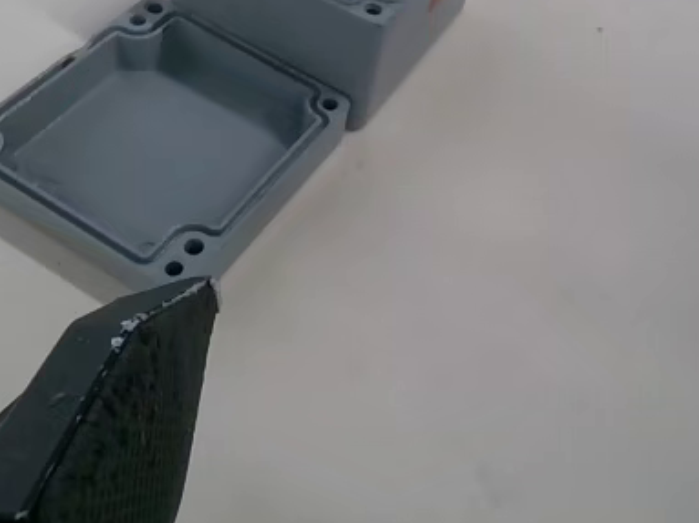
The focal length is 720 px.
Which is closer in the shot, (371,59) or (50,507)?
(50,507)

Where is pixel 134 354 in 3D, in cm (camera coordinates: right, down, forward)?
(-2.2, 0.9, 7.4)

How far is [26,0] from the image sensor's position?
24.3 centimetres

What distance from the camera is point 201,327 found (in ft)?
0.322

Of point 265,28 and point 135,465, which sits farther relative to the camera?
point 265,28

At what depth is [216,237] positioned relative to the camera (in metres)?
0.183

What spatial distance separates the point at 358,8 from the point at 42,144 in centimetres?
9.6

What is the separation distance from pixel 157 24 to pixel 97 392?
181 millimetres

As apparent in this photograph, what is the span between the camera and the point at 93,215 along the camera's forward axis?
19.7 centimetres

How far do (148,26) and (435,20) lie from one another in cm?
9.1

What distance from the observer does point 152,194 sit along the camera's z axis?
203 mm

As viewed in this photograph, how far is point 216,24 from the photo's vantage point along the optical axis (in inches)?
8.79

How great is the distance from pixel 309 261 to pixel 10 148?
0.087m

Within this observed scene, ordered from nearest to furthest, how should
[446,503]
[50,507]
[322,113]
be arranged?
[50,507], [446,503], [322,113]

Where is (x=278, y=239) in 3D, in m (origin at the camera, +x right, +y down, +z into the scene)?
(-0.020, -0.006, 0.206)

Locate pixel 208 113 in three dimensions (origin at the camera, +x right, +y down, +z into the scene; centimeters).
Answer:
(-4.2, -4.5, 22.1)

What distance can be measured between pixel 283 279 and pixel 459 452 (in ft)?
0.215

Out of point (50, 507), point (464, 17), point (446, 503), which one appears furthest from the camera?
point (464, 17)

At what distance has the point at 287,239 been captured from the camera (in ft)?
0.675

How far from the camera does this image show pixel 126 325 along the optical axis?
0.076m

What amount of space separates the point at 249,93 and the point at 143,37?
3.5 centimetres

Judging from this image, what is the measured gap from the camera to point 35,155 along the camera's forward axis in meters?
0.204

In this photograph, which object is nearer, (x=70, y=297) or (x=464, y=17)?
(x=70, y=297)
